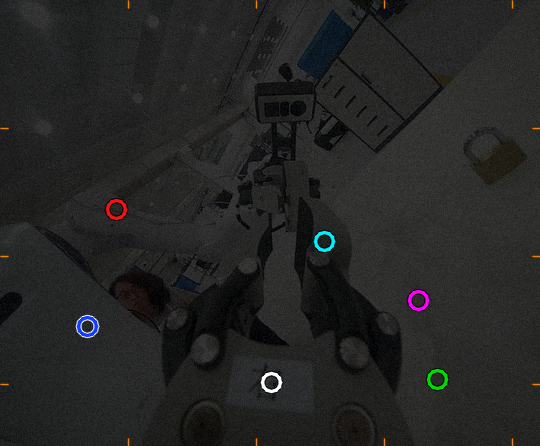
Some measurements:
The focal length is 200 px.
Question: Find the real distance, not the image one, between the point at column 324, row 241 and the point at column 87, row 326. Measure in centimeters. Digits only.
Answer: 40

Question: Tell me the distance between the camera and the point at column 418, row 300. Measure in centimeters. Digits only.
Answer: 22

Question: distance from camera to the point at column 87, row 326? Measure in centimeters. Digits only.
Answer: 29

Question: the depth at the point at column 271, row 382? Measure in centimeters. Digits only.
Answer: 5

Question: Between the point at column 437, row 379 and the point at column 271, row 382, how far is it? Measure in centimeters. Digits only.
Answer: 21

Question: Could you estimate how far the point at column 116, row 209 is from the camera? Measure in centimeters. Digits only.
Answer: 47

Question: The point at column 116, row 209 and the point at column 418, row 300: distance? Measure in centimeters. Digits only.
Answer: 59

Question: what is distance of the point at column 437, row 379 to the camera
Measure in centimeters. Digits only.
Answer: 16

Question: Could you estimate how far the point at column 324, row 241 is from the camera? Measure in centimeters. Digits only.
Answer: 10

